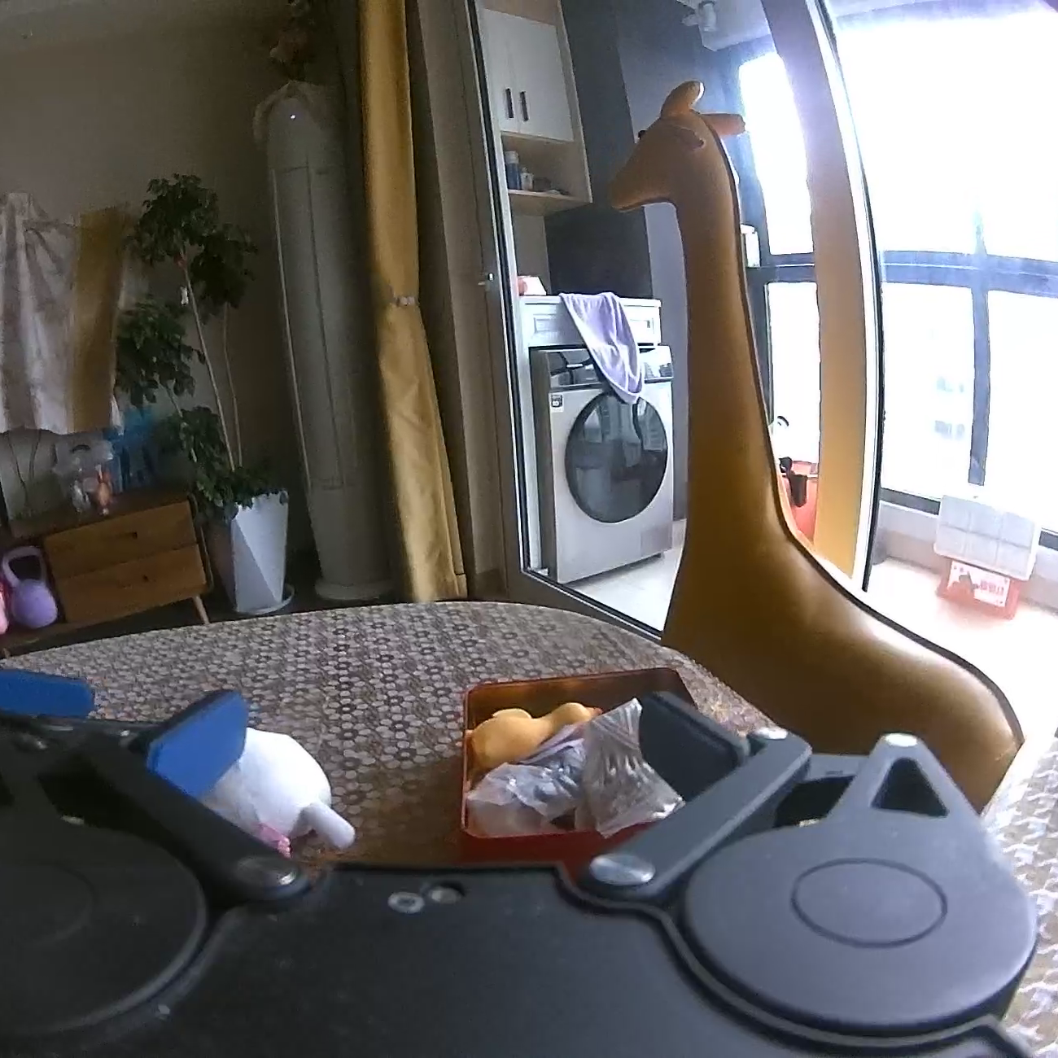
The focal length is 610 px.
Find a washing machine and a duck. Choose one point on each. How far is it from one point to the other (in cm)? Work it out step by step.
Washing machine: at (606, 465), depth ≈ 201.7 cm
Duck: at (525, 729), depth ≈ 43.3 cm
Gap in the image plane ≈ 65.5 cm
Depth gap = 201.7 - 43.3 = 158.4 cm
Distance = √(gap in the image plane² + depth gap²) = √(65.5² + 158.4²) = 171.4 cm
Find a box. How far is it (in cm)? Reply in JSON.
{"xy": [476, 815], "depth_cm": 35.3}
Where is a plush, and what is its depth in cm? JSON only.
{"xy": [273, 782], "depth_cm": 37.1}
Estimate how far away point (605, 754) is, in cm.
35.0
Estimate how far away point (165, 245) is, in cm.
158.1
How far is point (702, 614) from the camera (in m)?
0.868
